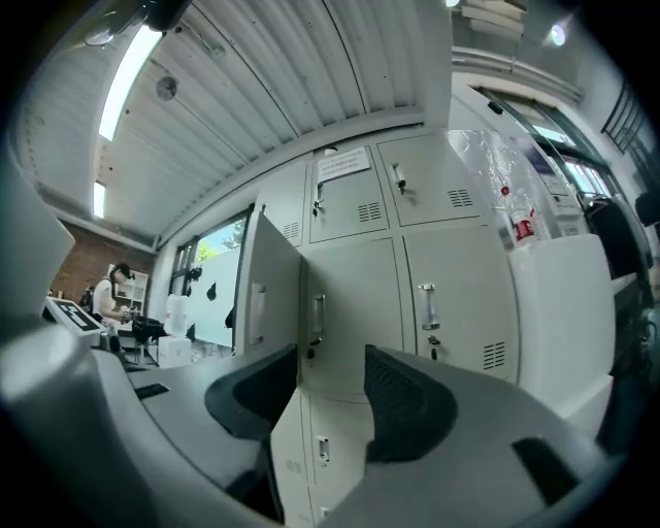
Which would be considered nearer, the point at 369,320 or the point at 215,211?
the point at 369,320

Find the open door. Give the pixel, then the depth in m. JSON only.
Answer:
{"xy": [271, 300], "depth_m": 0.318}

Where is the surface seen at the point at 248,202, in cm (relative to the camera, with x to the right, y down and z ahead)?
(-108.4, -85.9, 182.5)

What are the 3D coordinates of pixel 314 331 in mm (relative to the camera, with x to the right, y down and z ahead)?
(-46, 184, 426)

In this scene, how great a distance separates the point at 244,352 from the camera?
21.7cm

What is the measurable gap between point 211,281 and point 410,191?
2.459 metres

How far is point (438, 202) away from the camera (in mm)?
395

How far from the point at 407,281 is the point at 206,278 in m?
2.586

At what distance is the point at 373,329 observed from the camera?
375mm

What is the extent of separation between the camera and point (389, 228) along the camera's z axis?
0.435 metres

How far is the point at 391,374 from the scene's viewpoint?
6.6 cm

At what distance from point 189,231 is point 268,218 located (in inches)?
112.51

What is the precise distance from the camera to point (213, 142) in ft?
3.938

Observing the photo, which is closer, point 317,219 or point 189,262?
point 317,219

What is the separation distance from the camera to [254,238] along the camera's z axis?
269mm

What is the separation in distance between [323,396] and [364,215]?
0.561 meters

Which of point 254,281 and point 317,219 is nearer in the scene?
point 254,281

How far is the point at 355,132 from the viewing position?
1.165 m
